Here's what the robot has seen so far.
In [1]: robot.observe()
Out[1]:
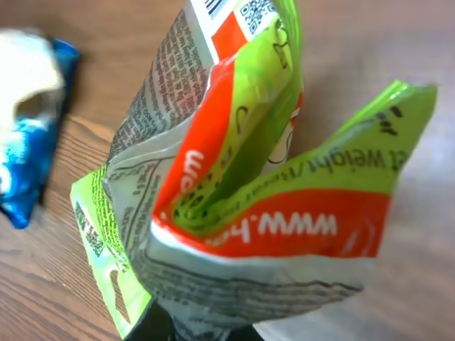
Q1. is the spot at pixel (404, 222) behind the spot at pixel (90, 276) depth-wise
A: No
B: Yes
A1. A

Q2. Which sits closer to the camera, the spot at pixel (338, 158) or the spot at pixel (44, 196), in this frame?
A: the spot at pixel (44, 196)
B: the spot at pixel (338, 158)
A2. B

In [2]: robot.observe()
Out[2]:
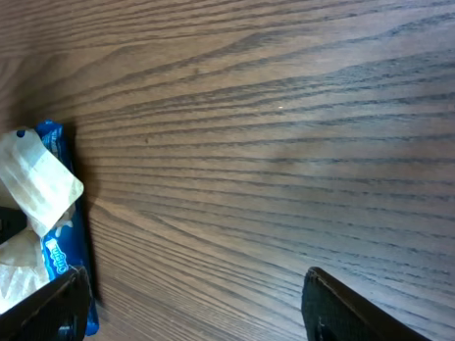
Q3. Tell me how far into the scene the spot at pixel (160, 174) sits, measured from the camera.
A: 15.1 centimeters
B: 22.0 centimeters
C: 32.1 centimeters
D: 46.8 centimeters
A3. B

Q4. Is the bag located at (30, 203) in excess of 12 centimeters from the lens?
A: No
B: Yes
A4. B

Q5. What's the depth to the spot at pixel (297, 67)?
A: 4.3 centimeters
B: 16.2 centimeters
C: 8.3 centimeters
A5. B

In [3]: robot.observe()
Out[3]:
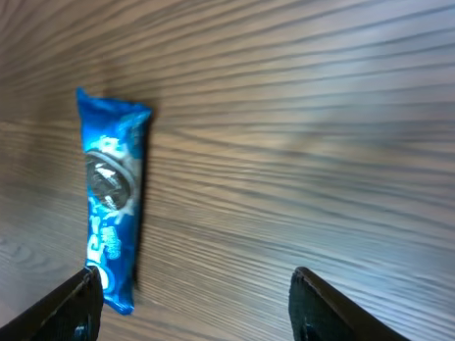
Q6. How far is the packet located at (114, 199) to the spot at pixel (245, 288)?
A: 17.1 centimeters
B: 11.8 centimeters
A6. B

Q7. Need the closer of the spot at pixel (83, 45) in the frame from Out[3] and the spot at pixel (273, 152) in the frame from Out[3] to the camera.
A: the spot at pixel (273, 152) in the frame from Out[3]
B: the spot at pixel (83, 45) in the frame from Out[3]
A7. A

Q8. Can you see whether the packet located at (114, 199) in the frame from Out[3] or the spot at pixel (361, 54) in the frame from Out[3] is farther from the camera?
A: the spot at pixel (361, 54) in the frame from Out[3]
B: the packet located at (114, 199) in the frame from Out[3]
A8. B

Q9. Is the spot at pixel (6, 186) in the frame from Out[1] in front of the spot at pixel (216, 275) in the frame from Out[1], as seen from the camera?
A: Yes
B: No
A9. B

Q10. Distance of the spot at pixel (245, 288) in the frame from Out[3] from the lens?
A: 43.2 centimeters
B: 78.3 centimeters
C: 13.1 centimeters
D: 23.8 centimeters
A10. D

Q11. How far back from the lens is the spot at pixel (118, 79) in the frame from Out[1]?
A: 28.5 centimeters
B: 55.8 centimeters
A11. A

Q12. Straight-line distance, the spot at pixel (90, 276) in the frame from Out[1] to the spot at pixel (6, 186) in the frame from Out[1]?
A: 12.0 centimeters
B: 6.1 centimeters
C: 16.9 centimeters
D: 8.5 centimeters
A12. A

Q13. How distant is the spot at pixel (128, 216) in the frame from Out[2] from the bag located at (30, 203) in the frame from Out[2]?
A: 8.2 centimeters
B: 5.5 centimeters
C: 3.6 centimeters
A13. A

